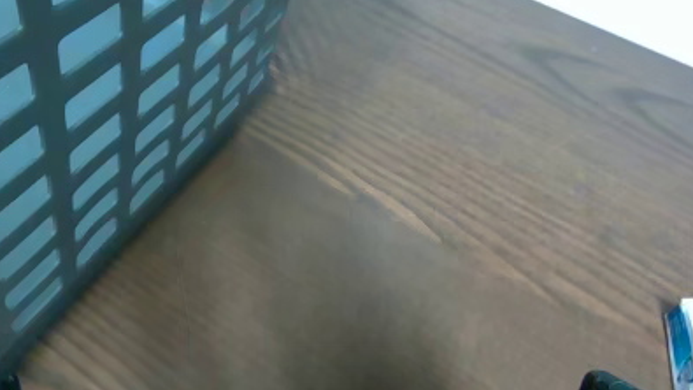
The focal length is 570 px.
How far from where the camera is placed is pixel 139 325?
0.279 m

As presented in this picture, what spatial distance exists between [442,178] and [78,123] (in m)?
0.264

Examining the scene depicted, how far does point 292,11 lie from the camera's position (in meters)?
0.483

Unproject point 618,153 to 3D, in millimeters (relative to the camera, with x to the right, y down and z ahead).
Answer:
(207, -32, 455)

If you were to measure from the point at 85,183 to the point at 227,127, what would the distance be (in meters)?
0.148

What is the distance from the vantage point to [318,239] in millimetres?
339

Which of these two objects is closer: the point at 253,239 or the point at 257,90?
the point at 253,239

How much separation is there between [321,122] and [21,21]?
0.909ft

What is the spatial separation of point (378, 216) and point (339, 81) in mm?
128

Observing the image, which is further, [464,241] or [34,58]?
[464,241]

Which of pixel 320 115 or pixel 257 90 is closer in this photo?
pixel 257 90

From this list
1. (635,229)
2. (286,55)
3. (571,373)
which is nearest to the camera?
(571,373)

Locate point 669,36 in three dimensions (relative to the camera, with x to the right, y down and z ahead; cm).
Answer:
(30.2, -15.0, 56.4)

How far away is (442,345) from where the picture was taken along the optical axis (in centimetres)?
31.4

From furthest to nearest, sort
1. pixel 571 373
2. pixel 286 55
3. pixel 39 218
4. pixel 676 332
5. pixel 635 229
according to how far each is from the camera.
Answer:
1. pixel 286 55
2. pixel 635 229
3. pixel 676 332
4. pixel 571 373
5. pixel 39 218

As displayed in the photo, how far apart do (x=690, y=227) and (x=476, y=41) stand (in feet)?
0.732

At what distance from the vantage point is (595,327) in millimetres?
345

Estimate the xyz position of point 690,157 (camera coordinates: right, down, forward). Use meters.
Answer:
(0.269, -0.030, 0.472)

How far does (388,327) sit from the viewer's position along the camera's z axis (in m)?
0.313

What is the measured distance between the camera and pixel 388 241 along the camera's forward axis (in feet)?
1.148

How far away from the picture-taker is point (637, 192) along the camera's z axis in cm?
43.1

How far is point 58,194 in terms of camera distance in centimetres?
19.2

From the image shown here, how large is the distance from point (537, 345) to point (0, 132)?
289 millimetres
